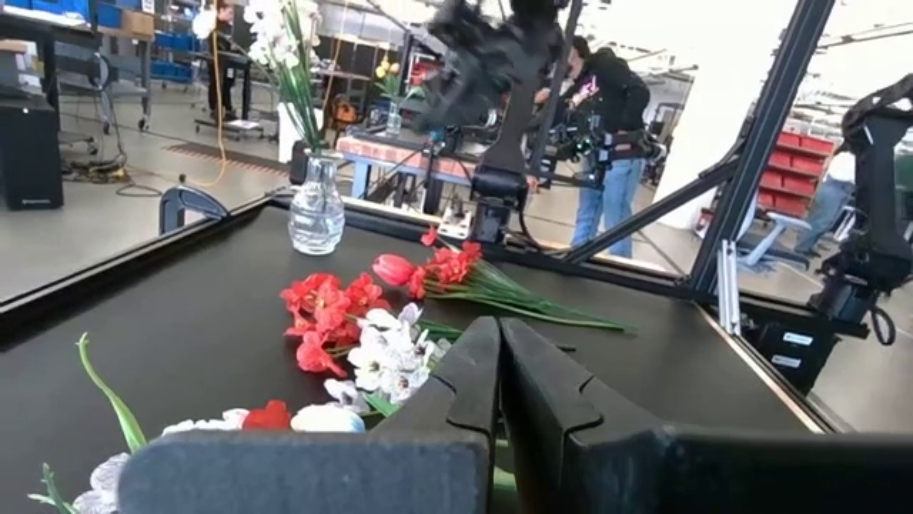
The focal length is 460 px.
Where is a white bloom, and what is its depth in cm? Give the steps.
Pixel: (318, 419)
Endpoints: (293, 416), (361, 419)
Size in the image = √((361 - 293)² + (419 - 416)²) = 68 px
Physical size ≈ 4.3 cm
Distance = focal length × physical size / size in the image = 460 × 4.3 / 68 = 29.1 cm
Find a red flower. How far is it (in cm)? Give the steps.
Pixel: (271, 419)
Endpoints: (247, 414), (291, 414)
Size in the image = 291 - 247 = 44 px
Physical size ≈ 2.7 cm
Distance = focal length × physical size / size in the image = 460 × 2.7 / 44 = 28.2 cm
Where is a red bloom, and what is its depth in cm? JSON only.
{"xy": [315, 361], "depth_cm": 38.1}
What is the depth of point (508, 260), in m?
0.752
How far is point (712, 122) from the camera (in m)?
4.038
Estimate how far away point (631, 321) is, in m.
0.620
